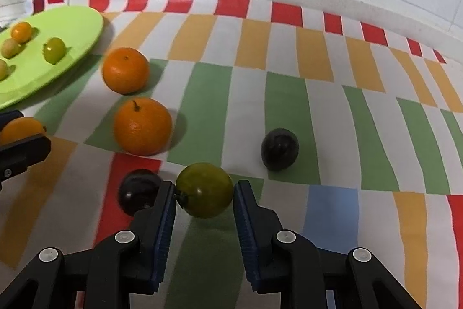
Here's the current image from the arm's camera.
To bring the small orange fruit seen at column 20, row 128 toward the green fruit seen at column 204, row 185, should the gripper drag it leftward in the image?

no

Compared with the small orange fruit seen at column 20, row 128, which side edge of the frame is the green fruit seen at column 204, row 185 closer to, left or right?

right

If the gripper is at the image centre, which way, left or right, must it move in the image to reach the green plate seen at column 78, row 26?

left

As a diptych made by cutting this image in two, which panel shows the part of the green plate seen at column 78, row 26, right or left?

left

